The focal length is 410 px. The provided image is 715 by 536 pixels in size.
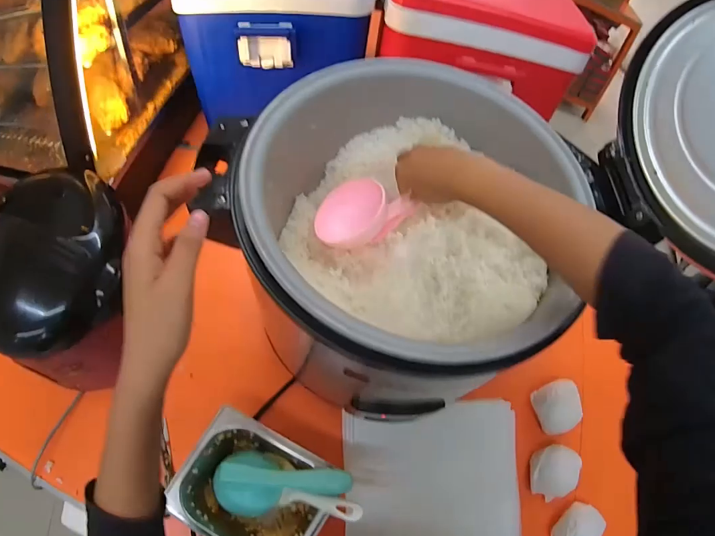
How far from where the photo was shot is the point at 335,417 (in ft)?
1.839

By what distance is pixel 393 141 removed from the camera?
0.525 meters

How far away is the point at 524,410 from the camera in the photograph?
58.0cm

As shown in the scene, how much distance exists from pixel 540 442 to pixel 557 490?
0.088 metres

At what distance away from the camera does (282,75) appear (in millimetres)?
597

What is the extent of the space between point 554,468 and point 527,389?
0.458 feet

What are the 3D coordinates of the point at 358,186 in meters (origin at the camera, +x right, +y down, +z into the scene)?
(0.002, -0.103, 0.518)

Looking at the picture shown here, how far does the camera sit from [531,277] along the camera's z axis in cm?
41.0

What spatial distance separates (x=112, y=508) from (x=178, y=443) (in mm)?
354

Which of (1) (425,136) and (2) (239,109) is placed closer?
(1) (425,136)

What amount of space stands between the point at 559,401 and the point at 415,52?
55.5cm

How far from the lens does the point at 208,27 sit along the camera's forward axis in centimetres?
51.9

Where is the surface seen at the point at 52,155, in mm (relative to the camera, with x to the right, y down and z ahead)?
(-551, -194, 573)

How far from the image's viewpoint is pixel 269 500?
0.448m

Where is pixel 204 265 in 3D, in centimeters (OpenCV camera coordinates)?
(-23.9, -0.3, 61.2)

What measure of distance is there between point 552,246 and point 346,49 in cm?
45.2

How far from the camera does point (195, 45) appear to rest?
0.553 meters

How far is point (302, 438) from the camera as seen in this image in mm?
553

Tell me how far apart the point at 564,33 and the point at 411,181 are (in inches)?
13.31
